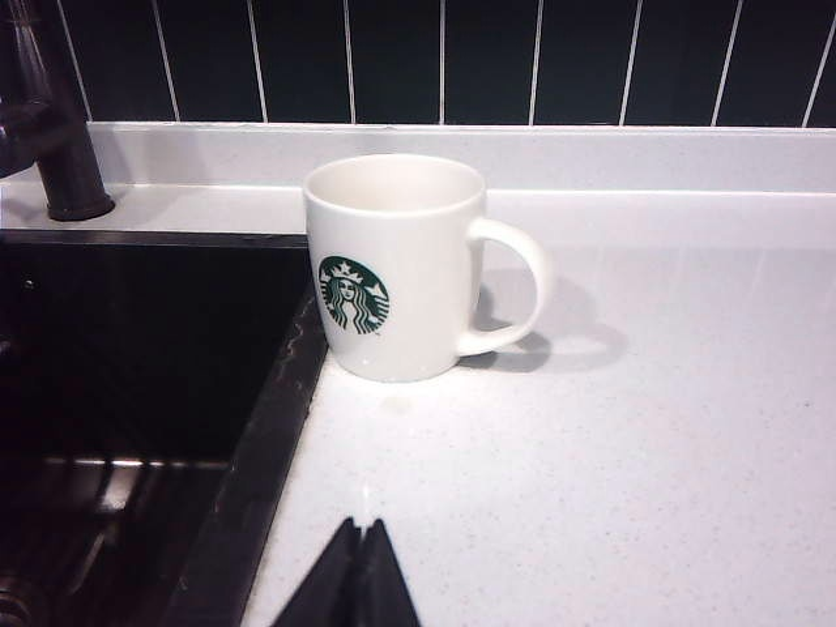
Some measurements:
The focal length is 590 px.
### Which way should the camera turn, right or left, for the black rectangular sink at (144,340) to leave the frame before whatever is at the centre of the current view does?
right

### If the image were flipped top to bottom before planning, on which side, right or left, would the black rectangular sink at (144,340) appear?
left

